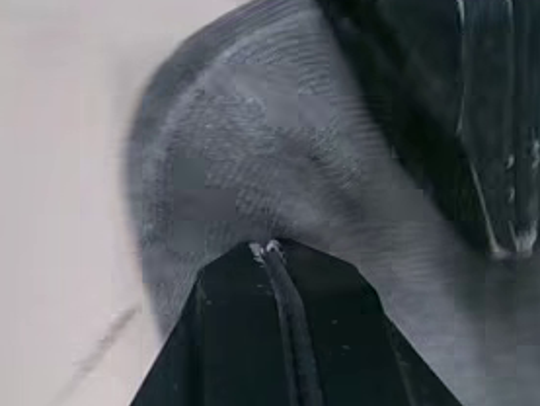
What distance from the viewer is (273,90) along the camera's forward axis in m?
0.10

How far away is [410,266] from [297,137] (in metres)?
0.02

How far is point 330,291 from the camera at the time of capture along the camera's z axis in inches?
3.31

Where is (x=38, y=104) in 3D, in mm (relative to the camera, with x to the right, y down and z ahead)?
(-54, -23, 172)

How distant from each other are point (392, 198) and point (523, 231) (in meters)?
0.02

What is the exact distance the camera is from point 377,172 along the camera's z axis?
10.3cm

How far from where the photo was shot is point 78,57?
0.18 metres

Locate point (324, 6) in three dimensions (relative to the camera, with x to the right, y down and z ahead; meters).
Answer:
(0.007, -0.025, 0.099)

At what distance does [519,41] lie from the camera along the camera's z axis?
8.7 centimetres

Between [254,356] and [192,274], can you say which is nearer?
[254,356]

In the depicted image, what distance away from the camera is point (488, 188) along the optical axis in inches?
3.49

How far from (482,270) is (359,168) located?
0.02 meters

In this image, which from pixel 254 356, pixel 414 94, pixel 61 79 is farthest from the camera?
pixel 61 79

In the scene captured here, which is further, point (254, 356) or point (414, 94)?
point (414, 94)

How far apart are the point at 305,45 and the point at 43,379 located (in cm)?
7.6

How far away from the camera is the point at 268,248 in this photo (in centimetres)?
9.1

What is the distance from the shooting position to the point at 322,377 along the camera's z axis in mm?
68

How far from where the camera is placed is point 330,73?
0.343ft

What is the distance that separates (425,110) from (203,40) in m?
0.03

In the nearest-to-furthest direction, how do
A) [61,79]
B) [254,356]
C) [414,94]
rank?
[254,356] < [414,94] < [61,79]

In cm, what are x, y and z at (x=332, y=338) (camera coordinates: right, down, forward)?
(0.6, 1.3, 7.4)
